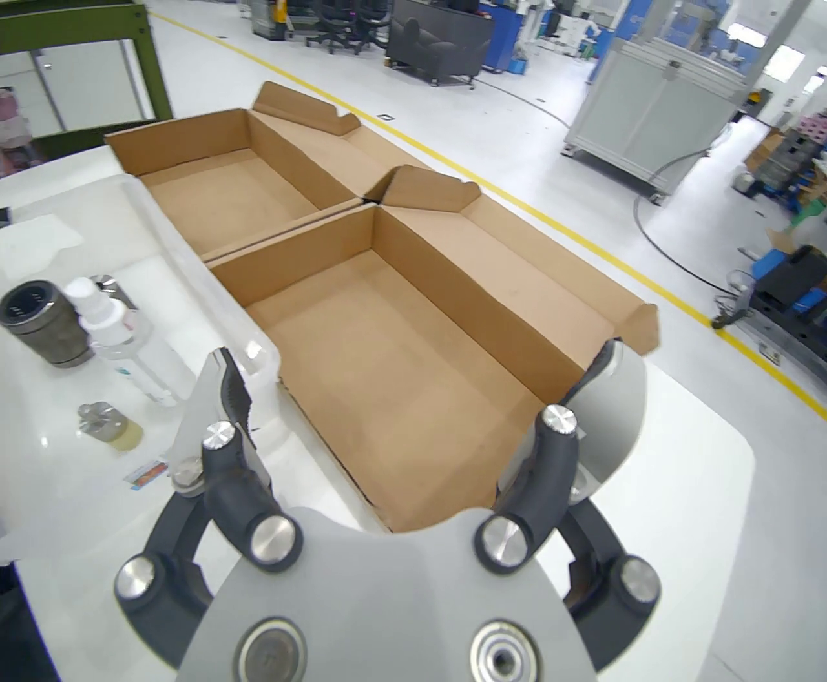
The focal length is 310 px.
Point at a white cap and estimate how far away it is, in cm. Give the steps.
Location: (101, 313)
Opposite edges: (83, 277), (117, 344)
Apparent size = sqrt((117 - 83)**2 + (344 - 277)**2) = 75 px
True size ~ 4.7 cm
Depth = focal length * true size / apparent size = 310 * 4.7 / 75 = 19.4 cm
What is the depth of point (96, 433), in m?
0.217
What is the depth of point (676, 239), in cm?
198.9
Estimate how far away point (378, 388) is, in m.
0.315
